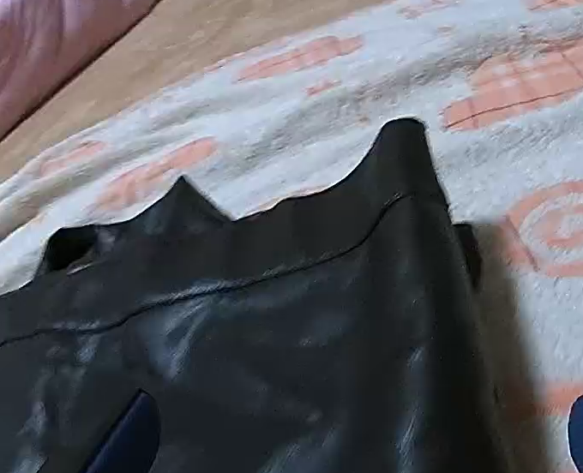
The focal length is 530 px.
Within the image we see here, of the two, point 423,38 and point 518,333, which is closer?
point 518,333

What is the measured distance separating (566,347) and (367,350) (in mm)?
78

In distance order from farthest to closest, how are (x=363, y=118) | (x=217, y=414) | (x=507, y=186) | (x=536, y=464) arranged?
(x=363, y=118)
(x=507, y=186)
(x=217, y=414)
(x=536, y=464)

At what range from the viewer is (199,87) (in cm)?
52.4

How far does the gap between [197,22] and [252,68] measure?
1.212 ft

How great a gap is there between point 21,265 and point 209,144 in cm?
20.5

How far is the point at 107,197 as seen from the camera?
45.2cm

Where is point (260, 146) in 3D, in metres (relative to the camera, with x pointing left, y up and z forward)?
(0.023, 0.065, 0.376)

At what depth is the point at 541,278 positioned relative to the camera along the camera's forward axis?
0.205 meters

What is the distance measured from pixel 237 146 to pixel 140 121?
0.186 m

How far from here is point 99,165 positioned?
0.496 m

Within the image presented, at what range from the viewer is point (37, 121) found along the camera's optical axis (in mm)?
866

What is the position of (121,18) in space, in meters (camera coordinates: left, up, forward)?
(0.386, 0.475, 1.050)

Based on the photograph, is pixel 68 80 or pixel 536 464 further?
pixel 68 80

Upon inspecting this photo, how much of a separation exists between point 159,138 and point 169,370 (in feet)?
1.017

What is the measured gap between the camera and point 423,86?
1.127ft

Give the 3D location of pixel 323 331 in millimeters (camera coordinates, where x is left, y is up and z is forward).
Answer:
(-12, -35, 194)

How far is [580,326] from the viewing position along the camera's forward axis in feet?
0.591

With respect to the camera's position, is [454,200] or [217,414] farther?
[454,200]

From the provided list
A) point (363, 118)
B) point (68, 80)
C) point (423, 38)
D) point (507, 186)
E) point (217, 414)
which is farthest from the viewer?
point (68, 80)

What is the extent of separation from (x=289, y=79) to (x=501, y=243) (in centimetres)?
27.7

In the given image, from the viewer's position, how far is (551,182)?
23.7 centimetres

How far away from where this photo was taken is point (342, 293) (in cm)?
20.0
